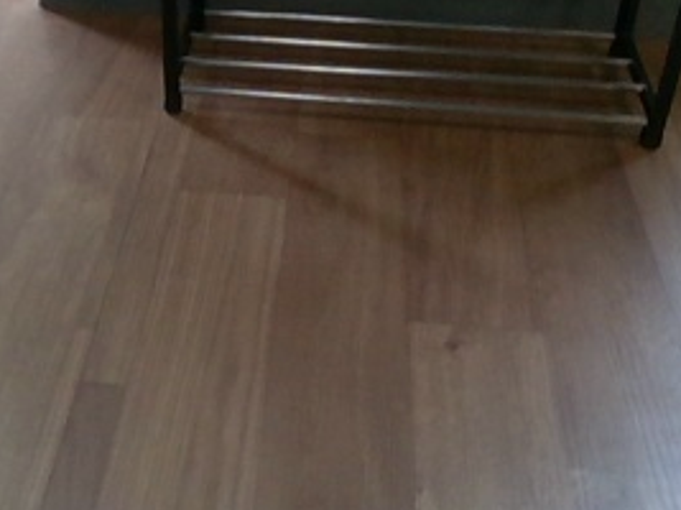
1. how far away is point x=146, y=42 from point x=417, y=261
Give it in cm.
Around 47.6 cm.
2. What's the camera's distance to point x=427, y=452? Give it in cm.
Around 75.0 cm.
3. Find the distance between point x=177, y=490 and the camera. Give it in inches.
Around 27.8 in.
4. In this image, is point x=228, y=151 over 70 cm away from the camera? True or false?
True.
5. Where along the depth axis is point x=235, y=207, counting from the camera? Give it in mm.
Around 945 mm.
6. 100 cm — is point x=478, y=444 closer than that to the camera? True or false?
True.
